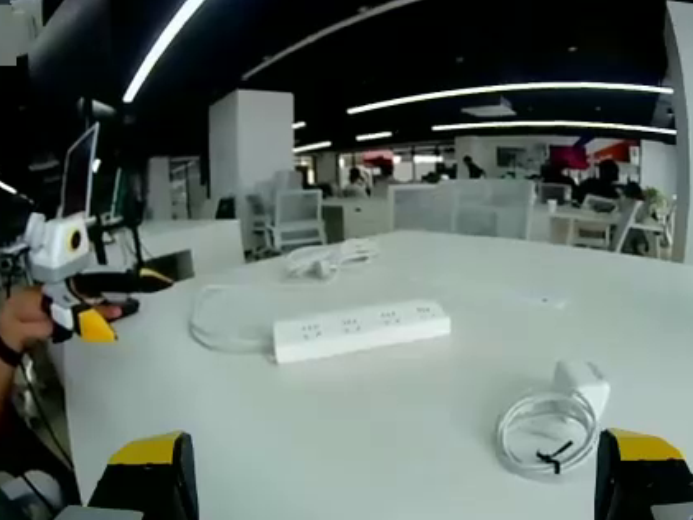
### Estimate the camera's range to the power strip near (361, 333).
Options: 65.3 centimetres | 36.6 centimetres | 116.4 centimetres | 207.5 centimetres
36.6 centimetres

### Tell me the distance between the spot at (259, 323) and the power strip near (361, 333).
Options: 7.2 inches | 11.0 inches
7.2 inches

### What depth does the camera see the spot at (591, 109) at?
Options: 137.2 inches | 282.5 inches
137.2 inches

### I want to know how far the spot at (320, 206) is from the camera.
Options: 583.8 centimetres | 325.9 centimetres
325.9 centimetres

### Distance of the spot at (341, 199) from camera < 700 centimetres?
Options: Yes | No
Yes

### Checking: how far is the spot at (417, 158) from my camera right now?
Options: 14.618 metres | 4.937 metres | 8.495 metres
4.937 metres

